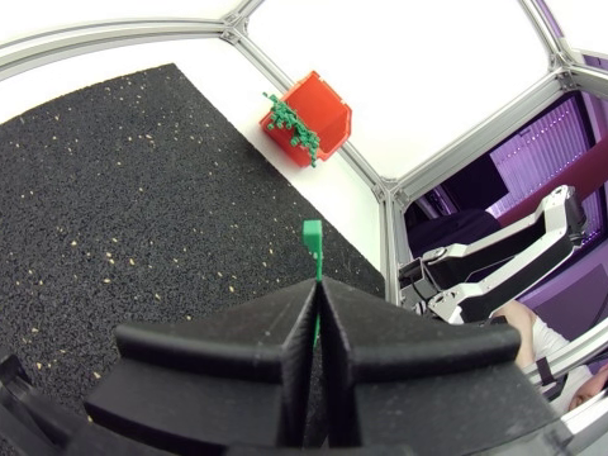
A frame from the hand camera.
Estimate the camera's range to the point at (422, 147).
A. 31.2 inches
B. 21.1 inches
A. 31.2 inches

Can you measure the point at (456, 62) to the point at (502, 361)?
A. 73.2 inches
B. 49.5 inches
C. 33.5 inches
C. 33.5 inches

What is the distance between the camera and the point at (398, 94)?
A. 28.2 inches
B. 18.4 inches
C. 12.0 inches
A. 28.2 inches

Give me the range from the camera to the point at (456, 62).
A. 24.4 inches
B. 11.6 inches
A. 24.4 inches

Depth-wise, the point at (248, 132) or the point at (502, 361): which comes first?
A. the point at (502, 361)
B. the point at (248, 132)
A. the point at (502, 361)

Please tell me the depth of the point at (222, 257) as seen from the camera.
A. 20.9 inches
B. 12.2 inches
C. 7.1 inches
B. 12.2 inches

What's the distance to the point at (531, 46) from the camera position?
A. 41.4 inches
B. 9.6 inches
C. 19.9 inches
C. 19.9 inches

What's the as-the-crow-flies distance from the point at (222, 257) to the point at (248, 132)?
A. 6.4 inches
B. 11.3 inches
B. 11.3 inches

